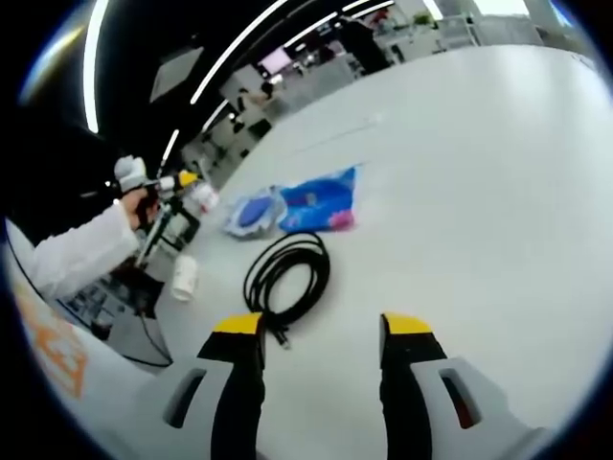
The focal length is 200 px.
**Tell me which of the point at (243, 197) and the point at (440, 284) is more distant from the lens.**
point at (243, 197)

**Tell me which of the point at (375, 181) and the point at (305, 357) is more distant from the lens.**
point at (375, 181)

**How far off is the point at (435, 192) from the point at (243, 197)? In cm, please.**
42.0

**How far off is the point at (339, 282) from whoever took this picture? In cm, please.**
18.9

